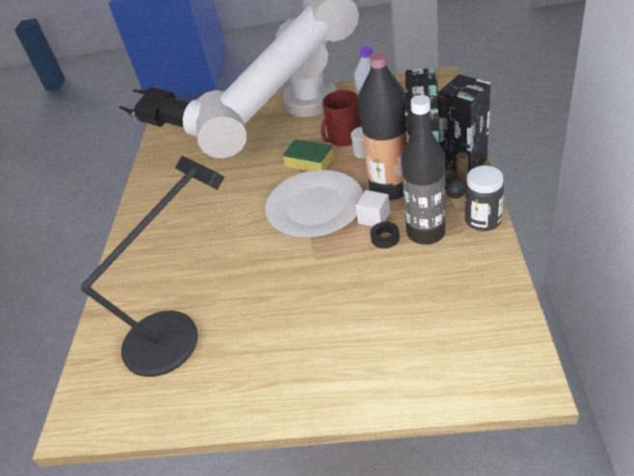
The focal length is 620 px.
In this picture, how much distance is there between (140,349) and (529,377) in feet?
2.139

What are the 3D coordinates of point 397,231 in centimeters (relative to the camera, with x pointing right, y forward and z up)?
(15.7, 119.5, 1.4)

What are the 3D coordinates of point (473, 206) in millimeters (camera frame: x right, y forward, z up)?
(293, 1148, 58)

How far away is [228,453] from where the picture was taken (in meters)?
1.959

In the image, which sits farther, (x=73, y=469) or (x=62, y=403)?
(x=73, y=469)

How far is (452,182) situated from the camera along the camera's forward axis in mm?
1237

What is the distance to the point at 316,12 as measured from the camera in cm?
138.3

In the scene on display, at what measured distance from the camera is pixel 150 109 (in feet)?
4.632

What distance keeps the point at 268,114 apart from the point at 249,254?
502 millimetres

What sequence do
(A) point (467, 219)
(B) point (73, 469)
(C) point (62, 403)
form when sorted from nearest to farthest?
(C) point (62, 403), (A) point (467, 219), (B) point (73, 469)

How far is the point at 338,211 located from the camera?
1282 mm

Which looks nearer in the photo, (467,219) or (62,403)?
(62,403)

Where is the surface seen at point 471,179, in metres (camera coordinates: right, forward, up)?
(0.284, 1.126, 0.107)

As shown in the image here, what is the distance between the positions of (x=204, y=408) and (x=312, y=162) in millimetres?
605

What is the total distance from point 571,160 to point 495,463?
35.76 inches

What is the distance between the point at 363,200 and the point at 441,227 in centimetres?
16.6

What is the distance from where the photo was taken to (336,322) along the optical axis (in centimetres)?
108.6

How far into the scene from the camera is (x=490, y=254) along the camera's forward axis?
1143 mm

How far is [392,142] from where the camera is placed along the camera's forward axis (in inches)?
46.72

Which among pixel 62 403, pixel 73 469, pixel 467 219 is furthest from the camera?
pixel 73 469

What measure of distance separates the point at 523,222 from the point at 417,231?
57.15 inches

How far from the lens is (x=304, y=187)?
4.435ft
